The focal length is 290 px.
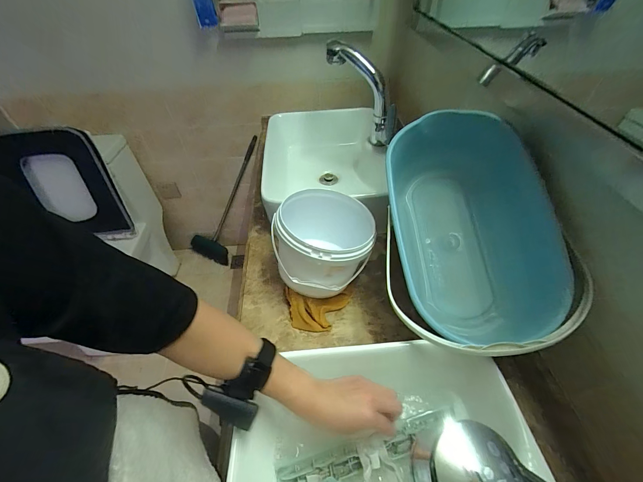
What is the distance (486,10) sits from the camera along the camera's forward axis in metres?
0.945

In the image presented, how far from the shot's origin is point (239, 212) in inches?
57.11

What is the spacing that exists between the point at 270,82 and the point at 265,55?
0.332 feet

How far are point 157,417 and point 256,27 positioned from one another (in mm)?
999

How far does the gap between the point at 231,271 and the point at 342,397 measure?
127.6 centimetres

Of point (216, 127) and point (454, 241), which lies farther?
point (216, 127)

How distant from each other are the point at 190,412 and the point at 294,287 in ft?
0.913

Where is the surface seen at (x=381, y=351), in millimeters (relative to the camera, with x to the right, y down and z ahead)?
(90, 167, 434)

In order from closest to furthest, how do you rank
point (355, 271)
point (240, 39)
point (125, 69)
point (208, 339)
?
point (208, 339) → point (355, 271) → point (240, 39) → point (125, 69)

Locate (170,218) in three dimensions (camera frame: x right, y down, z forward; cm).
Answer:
(-75.5, -11.5, 144.1)

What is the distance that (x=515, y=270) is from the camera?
580mm

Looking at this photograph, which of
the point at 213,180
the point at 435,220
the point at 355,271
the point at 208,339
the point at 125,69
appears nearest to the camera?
the point at 208,339

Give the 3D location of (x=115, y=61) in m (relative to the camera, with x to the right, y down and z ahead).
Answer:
(-0.744, -0.648, 1.043)

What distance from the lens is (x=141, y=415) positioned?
32.6 cm

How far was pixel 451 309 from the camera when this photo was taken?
0.571m

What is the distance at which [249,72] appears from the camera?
3.431ft

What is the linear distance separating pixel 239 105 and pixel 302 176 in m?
0.403

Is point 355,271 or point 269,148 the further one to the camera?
point 269,148

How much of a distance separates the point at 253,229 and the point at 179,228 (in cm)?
88.3

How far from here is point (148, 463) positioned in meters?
0.291

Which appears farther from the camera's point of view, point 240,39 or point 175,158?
point 175,158

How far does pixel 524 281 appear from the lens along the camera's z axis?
1.823ft

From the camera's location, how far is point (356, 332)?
1.929 feet
